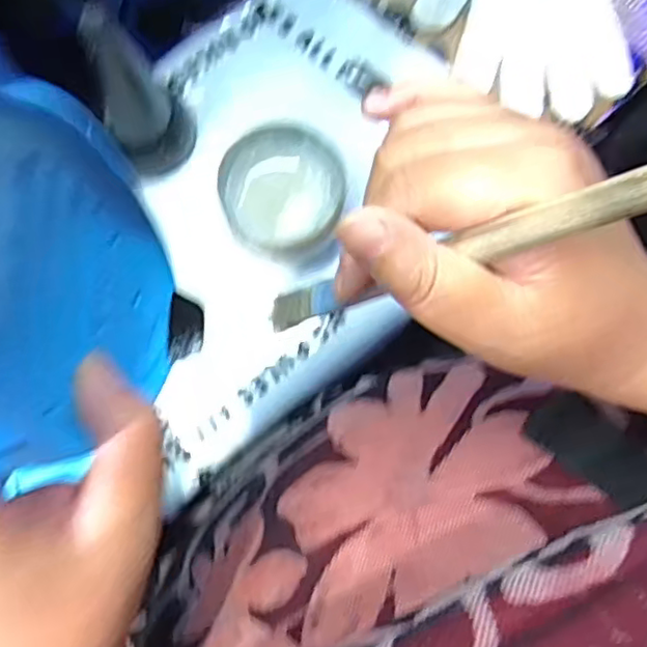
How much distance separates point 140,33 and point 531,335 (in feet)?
1.361

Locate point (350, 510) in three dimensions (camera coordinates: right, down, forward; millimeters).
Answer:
(11, 77, 278)

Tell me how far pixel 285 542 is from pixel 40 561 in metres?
0.125

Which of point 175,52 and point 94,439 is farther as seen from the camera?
point 175,52

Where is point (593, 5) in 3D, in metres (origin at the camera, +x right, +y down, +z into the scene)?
(0.198, -0.235, 0.492)

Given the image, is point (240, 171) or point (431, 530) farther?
point (240, 171)

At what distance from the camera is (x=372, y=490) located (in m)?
0.280

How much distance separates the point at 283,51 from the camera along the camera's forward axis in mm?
485

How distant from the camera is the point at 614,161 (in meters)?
0.736

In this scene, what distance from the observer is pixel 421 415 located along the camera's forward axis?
304 mm

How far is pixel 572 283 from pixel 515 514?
0.100 m

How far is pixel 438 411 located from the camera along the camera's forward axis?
0.302 metres

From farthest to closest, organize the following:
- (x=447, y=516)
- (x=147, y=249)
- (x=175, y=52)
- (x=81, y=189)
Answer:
1. (x=175, y=52)
2. (x=447, y=516)
3. (x=147, y=249)
4. (x=81, y=189)

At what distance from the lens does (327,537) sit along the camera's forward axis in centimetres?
27.4

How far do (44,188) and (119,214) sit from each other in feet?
0.157

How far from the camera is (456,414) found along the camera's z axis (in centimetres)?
29.6

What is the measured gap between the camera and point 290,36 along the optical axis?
0.485 m

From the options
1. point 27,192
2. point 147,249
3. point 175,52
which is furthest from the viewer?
point 175,52

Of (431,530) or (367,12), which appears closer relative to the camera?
(431,530)

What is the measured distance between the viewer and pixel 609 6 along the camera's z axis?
1.609ft

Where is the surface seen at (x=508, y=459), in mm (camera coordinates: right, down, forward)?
(73, 54, 271)

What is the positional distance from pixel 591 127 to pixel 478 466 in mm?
325

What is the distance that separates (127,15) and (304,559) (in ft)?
1.377
